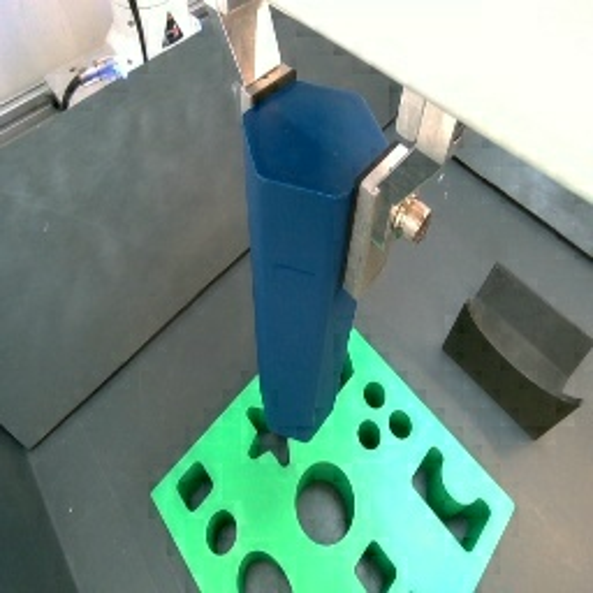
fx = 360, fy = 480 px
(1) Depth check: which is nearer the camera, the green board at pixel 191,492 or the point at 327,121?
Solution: In this photo, of the green board at pixel 191,492 and the point at 327,121, the one closer to the camera is the point at 327,121.
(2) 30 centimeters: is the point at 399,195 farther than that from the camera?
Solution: no
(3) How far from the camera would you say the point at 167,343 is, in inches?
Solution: The point at 167,343 lies at roughly 17.5 inches from the camera.
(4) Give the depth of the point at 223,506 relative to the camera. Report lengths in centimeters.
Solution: The distance from the camera to the point at 223,506 is 31.6 centimeters.
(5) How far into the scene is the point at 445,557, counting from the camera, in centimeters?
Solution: Relative to the camera, the point at 445,557 sits at a depth of 29.6 centimeters.
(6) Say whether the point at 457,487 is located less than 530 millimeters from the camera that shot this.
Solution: yes
